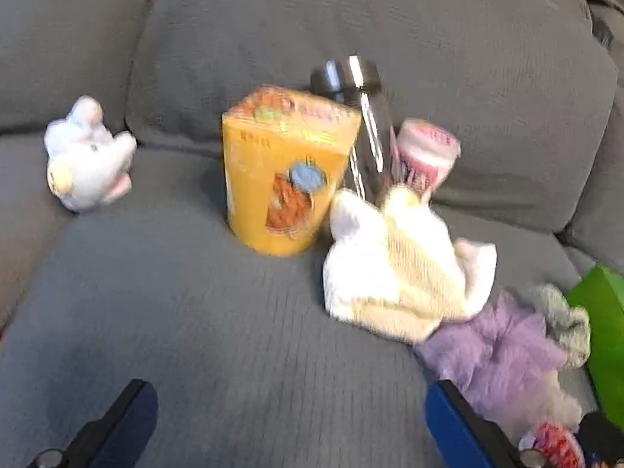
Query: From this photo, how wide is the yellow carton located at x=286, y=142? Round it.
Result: 8 cm
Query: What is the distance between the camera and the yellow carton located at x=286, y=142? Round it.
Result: 21 cm
